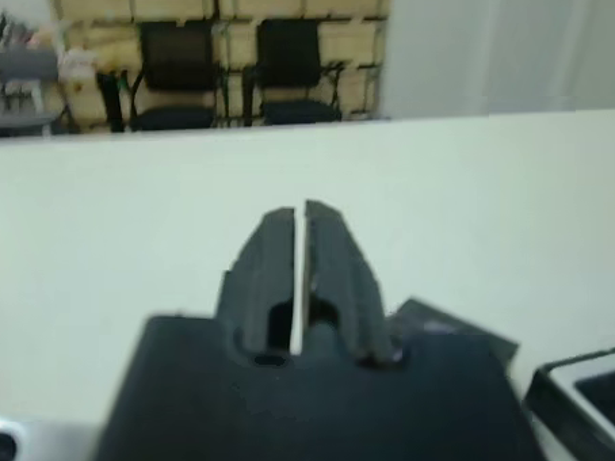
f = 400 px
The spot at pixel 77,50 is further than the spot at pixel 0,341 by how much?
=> How much farther the spot at pixel 77,50 is than the spot at pixel 0,341 from the camera: 234 centimetres.
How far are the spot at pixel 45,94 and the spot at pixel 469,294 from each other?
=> Straight-line distance, the spot at pixel 45,94 to the spot at pixel 469,294: 286 centimetres.
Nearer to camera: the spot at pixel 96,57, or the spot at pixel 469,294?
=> Of the two, the spot at pixel 96,57 and the spot at pixel 469,294, the one nearest the camera is the spot at pixel 469,294.
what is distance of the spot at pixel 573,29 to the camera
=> The camera is separated from the spot at pixel 573,29 by 262 centimetres.
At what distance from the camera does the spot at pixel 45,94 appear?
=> From the look of it, the spot at pixel 45,94 is 240 centimetres from the camera.
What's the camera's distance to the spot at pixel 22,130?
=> The depth at the spot at pixel 22,130 is 210 centimetres.
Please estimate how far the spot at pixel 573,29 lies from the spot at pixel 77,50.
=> The Euclidean distance from the spot at pixel 573,29 to the spot at pixel 77,50 measures 316 centimetres.
